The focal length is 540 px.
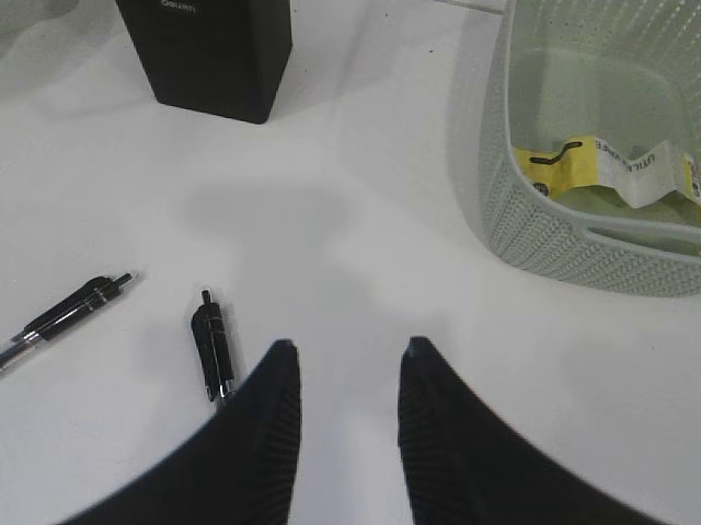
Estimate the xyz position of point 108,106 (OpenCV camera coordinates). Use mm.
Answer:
(-157, -87, 349)

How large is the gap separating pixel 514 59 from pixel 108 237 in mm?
284

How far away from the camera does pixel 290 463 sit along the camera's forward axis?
0.334 ft

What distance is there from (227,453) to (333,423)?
0.206 metres

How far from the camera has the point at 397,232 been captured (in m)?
0.317

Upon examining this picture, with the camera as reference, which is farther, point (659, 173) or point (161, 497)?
point (659, 173)

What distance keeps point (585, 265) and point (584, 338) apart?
5.2 cm

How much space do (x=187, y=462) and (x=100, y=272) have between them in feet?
0.844

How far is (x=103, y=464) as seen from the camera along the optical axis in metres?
0.259

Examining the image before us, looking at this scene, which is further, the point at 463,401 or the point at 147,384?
the point at 147,384

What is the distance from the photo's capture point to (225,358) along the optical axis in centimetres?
27.4

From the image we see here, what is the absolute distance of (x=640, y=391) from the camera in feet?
0.926

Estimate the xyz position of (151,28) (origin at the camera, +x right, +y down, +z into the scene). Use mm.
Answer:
(-108, -114, 291)

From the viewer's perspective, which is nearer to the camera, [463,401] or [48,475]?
[463,401]

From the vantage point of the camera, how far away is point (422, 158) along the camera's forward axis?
34.0 centimetres

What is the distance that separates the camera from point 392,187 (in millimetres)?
330

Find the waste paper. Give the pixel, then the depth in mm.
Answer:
[597,164], 308 mm

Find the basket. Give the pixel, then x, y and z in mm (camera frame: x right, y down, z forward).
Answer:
(570, 247), at (100, 3, 249)

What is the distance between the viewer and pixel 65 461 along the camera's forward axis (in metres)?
0.260
